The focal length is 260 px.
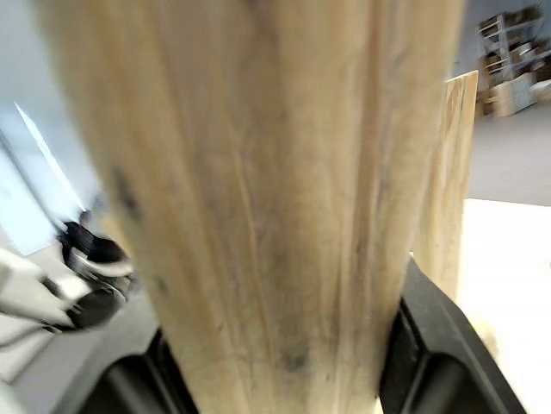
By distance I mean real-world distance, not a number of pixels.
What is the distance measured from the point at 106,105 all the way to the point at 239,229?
1.45 inches

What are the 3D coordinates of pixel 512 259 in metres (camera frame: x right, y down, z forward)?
(0.308, 0.050, 0.349)

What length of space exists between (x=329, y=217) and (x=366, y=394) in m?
0.049

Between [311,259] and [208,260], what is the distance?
0.025m

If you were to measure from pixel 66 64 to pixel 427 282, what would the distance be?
97 millimetres

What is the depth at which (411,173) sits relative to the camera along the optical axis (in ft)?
0.201

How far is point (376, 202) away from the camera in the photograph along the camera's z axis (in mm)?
62

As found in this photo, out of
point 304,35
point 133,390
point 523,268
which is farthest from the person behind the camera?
point 523,268

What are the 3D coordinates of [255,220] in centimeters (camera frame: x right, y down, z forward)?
(-0.6, 0.0, 6.1)

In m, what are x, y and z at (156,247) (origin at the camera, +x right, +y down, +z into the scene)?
(-0.030, 0.006, 0.062)

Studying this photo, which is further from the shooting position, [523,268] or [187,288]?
[523,268]

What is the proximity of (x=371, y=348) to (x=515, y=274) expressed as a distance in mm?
372

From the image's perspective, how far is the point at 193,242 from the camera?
6.2cm

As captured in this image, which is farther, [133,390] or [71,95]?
[133,390]

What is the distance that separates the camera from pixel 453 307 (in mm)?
68

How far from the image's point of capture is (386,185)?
0.201 ft

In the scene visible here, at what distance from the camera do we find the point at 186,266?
64 millimetres

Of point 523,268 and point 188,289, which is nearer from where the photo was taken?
point 188,289

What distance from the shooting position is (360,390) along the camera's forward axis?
0.228 feet

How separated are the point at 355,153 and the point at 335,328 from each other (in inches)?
1.65

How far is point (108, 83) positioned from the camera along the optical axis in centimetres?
5.2

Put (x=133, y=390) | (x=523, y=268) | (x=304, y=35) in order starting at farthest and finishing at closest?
(x=523, y=268)
(x=133, y=390)
(x=304, y=35)

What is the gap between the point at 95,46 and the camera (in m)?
0.049
